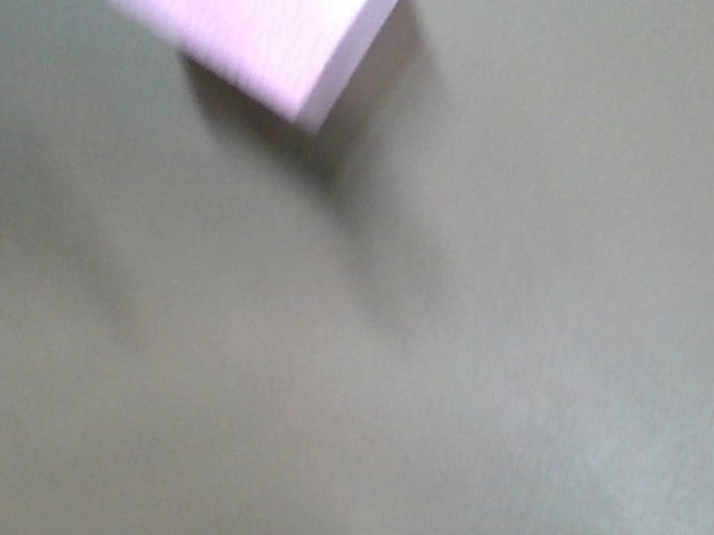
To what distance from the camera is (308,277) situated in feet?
0.887

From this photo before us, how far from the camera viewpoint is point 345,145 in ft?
0.874

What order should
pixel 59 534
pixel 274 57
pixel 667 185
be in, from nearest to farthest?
pixel 274 57, pixel 667 185, pixel 59 534

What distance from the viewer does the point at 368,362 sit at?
10.71 inches

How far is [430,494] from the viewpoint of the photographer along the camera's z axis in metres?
0.275

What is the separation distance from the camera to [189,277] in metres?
0.272

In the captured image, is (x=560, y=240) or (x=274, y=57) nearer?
(x=274, y=57)

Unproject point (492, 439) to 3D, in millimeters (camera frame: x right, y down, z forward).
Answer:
(52, 66, 272)

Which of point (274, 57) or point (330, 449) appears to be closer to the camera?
point (274, 57)

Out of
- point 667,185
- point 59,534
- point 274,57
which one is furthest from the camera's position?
point 59,534

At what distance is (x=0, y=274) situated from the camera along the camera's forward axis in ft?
0.904

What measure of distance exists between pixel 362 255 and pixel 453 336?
0.147 ft

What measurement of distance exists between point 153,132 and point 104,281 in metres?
0.057

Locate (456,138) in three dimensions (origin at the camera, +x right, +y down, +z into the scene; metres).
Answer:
(0.036, -0.046, 0.264)

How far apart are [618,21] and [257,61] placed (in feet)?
0.439

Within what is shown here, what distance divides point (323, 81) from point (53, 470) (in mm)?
180

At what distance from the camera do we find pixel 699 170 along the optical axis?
0.855 ft

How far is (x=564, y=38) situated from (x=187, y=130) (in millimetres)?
137

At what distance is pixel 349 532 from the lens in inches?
10.92

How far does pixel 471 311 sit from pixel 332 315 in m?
0.052

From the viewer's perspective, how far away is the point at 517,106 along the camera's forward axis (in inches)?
10.33

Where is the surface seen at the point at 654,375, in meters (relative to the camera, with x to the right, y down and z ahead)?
(0.113, 0.041, 0.267)

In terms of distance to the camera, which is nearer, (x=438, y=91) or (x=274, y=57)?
(x=274, y=57)
